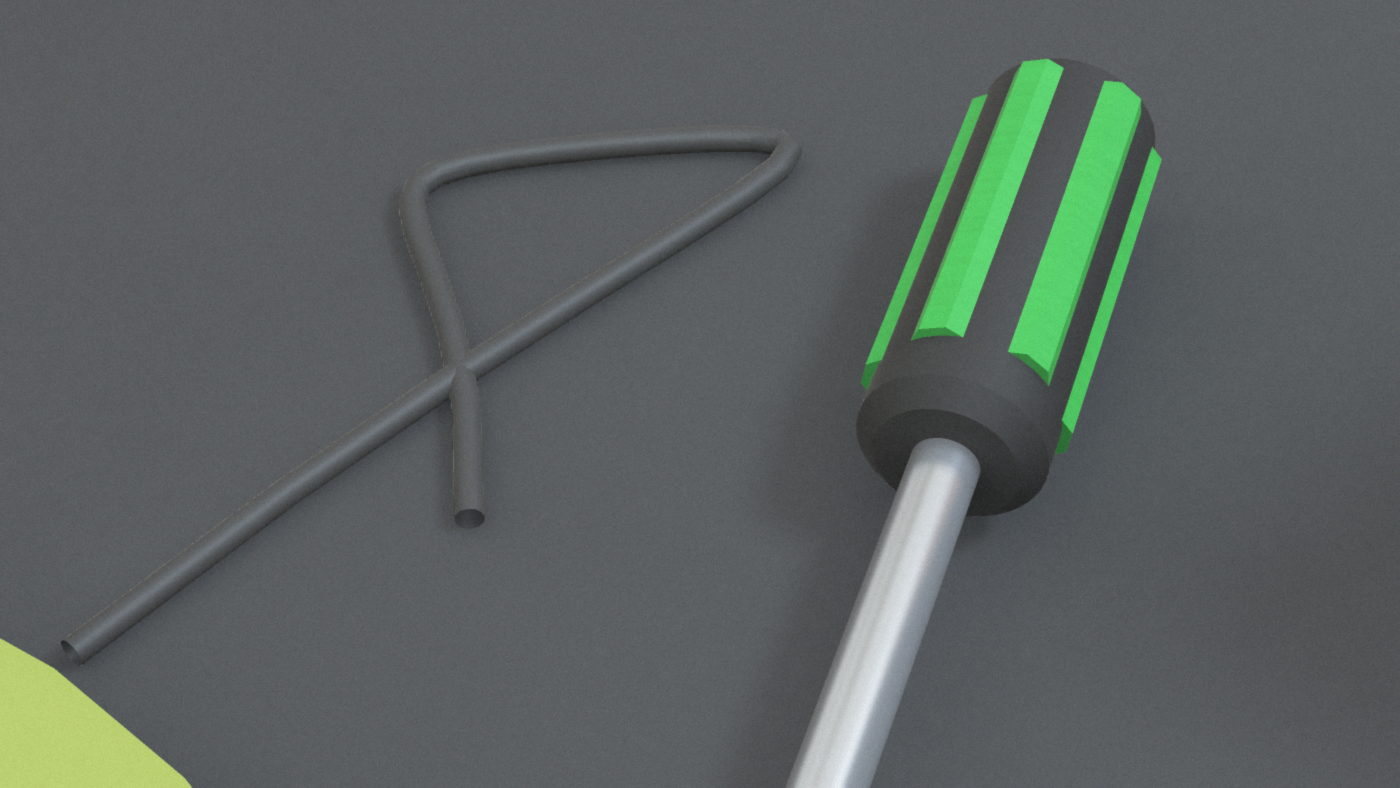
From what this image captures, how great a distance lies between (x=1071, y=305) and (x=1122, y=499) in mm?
27

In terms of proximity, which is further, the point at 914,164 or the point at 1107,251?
the point at 914,164

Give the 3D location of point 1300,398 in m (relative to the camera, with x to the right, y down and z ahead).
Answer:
(0.080, 0.001, 0.379)

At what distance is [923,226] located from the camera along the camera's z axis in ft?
1.235

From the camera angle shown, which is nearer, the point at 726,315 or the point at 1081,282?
the point at 1081,282

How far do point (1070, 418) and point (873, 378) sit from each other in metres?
0.025

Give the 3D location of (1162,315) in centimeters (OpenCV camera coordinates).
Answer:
(6.3, -1.1, 38.9)

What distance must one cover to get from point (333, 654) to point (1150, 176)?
0.424 ft

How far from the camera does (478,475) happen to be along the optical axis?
1.194 feet

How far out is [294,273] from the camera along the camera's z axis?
1.293ft

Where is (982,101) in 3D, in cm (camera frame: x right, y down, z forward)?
(3.9, -4.0, 39.2)

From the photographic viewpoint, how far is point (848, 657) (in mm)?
326

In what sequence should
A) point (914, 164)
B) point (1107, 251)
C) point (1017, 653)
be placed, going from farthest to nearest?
point (914, 164) > point (1107, 251) > point (1017, 653)

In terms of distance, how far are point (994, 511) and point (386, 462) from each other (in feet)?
0.260

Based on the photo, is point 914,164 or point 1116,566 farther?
point 914,164

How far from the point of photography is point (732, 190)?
0.401m

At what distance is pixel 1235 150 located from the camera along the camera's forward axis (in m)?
0.413

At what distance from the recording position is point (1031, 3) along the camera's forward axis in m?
0.436

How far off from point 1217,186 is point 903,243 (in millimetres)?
47

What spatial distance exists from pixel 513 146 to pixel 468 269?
0.073 feet

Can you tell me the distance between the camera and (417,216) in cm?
39.7

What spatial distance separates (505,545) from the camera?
1.182 ft

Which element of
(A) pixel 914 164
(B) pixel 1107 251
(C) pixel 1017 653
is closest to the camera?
(C) pixel 1017 653
